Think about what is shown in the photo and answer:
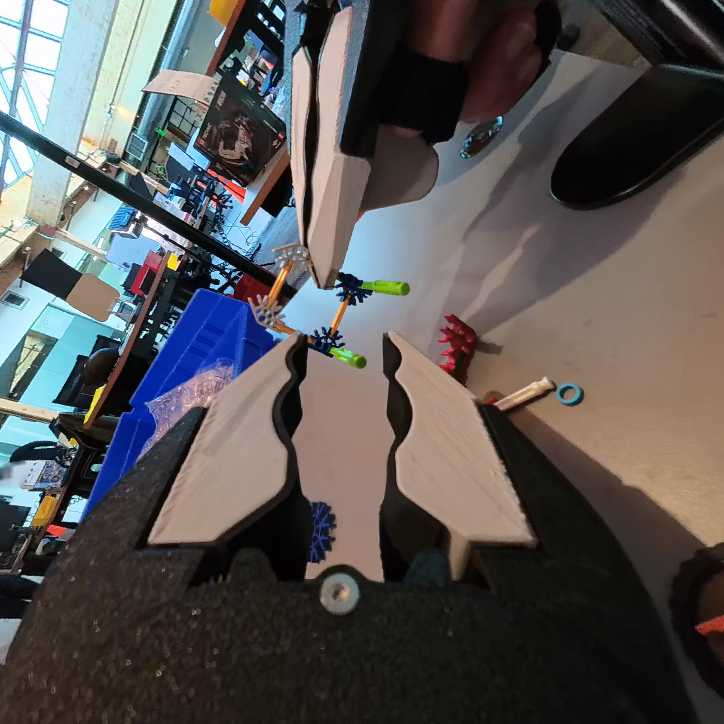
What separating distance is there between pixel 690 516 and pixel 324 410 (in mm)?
222

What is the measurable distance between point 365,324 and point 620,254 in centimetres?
17.5

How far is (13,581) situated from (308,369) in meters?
5.406

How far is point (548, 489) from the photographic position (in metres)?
0.072

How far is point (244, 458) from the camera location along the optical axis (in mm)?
76

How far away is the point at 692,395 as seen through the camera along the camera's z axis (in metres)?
0.123

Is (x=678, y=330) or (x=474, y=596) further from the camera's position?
(x=678, y=330)

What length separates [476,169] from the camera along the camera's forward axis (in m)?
0.265

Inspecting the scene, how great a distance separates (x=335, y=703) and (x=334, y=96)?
6.46 inches

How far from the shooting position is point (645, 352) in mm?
138

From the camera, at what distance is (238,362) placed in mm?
339

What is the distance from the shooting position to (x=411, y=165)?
0.157m

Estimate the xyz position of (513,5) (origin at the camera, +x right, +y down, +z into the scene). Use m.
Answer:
(0.062, -0.148, 0.152)

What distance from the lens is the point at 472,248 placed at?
0.234 metres

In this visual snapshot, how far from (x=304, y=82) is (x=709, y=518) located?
0.711 ft

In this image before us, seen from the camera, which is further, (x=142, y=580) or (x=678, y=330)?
(x=678, y=330)

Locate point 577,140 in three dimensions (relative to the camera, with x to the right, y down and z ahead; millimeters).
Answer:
(116, -120, 198)

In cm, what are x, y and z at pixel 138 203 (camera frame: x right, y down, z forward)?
(-74.8, -52.6, 112.8)

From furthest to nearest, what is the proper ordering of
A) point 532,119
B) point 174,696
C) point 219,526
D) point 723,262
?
point 532,119
point 723,262
point 219,526
point 174,696

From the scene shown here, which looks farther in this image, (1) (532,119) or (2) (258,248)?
(2) (258,248)

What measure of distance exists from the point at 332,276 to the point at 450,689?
0.156 meters

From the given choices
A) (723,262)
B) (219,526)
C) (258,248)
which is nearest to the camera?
(219,526)

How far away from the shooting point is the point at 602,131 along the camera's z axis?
0.188 metres
